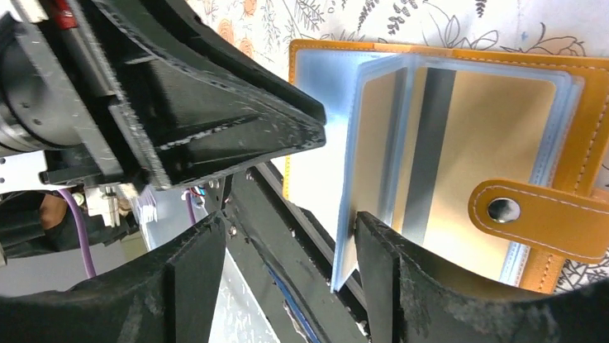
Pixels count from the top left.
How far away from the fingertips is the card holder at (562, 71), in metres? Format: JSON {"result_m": 0.108}
